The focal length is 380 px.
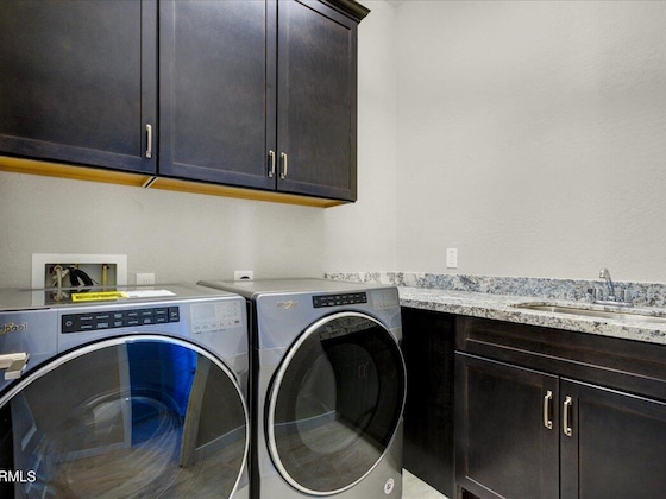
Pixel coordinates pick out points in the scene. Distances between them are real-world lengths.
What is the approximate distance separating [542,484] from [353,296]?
0.96 meters

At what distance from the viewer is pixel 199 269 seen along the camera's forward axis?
1877 mm

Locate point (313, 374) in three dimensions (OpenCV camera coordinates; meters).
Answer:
(-0.07, 0.45, 1.38)

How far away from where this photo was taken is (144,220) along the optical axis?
5.66 ft

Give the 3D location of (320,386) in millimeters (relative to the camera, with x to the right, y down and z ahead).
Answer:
(-46, 501, 1394)

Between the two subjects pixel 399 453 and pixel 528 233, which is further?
pixel 528 233

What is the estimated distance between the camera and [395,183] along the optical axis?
2724mm

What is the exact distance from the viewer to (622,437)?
1216 millimetres

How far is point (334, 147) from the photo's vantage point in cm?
190

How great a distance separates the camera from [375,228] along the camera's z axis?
102 inches

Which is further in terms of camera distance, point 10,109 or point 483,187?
point 483,187

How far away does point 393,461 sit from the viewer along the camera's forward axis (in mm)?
1640

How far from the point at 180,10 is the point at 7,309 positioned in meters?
1.19

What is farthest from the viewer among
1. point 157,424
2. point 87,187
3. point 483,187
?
point 483,187

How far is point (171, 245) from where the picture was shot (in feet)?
5.90

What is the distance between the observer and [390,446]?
1626 mm

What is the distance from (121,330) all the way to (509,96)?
2.19 m

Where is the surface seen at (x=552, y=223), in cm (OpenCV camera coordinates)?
(112, -13, 195)

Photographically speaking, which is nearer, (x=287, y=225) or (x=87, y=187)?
(x=87, y=187)

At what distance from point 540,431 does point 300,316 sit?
973 mm

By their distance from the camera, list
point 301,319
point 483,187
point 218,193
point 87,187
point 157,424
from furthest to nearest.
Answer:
point 483,187, point 218,193, point 87,187, point 301,319, point 157,424

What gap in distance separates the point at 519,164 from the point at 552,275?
2.02 ft

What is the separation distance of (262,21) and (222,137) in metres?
0.56
